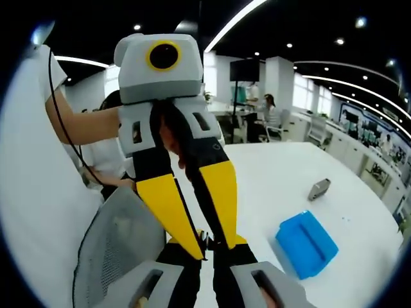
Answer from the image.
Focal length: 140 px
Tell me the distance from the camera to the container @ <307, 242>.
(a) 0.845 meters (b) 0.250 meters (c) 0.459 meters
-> (b) 0.250 meters
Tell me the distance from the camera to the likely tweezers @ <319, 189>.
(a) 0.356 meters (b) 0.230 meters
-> (a) 0.356 meters
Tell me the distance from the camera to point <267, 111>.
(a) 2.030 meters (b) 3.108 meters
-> (a) 2.030 meters
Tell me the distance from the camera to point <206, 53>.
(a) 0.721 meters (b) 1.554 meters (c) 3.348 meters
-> (c) 3.348 meters
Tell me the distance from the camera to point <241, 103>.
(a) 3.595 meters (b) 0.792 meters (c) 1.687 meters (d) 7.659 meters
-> (c) 1.687 meters
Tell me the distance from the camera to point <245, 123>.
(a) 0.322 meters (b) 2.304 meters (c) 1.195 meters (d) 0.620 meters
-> (b) 2.304 meters
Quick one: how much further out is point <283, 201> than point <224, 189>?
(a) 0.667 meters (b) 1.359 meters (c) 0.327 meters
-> (c) 0.327 meters
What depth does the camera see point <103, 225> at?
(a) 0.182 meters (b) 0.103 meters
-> (a) 0.182 meters
